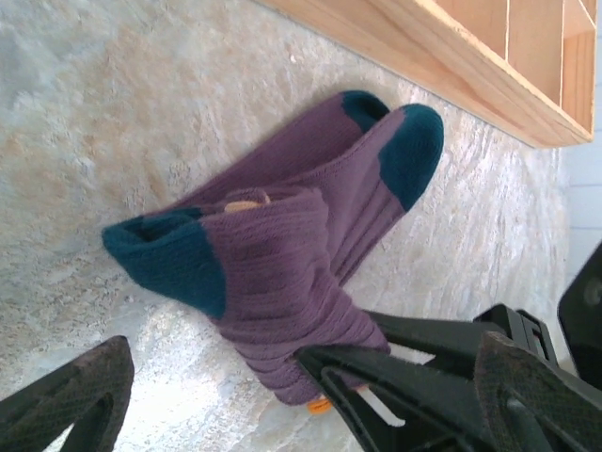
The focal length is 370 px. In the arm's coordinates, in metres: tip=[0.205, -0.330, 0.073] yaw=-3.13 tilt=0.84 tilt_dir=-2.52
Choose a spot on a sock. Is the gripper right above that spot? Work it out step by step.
Sock: pixel (245, 258)
Where the gripper would land: (220, 320)
Offset right in the image ≈ 0.002 m
Offset up in the image ≈ 0.023 m
Image right, in the arm's axes = (cos(yaw), sin(yaw)) = (cos(-3.13), sin(-3.13)) = (-1.000, -0.012)
Image up, in the arm's axes = (-sin(yaw), cos(yaw)) = (0.012, -1.000)
Move = offset right · image right + offset up · image up = 0.002 · (-1.000, -0.012) + 0.023 · (0.012, -1.000) = (-0.002, -0.023) m
New position = tip + move = (0.205, -0.330) + (-0.002, -0.023) = (0.203, -0.353) m
Distance to move = √((-0.002)² + (-0.023)²) = 0.023 m
Lined up (within 0.02 m)? 0.023 ≥ 0.02, so no
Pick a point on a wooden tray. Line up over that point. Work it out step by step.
Wooden tray: pixel (483, 75)
Where the gripper would land: (220, 320)
Offset right in the image ≈ 0.175 m
Offset up in the image ≈ 0.121 m
Image right, in the arm's axes = (cos(yaw), sin(yaw)) = (cos(-3.13), sin(-3.13)) = (-1.000, -0.012)
Image up, in the arm's axes = (-sin(yaw), cos(yaw)) = (0.012, -1.000)
Move = offset right · image right + offset up · image up = 0.175 · (-1.000, -0.012) + 0.121 · (0.012, -1.000) = (-0.174, -0.123) m
New position = tip + move = (0.205, -0.330) + (-0.174, -0.123) = (0.031, -0.453) m
Distance to move = √((-0.174)² + (-0.123)²) = 0.213 m
Lined up before the move (within 0.02 m)? 0.213 ≥ 0.02, so no
